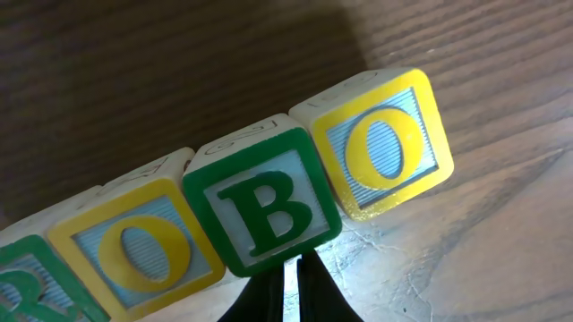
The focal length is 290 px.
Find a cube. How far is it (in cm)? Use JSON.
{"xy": [257, 191], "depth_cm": 6.6}
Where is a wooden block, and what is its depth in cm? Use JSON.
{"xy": [134, 246], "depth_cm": 6.5}
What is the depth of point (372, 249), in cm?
11.2
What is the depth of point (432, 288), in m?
0.122
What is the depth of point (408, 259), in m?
0.116
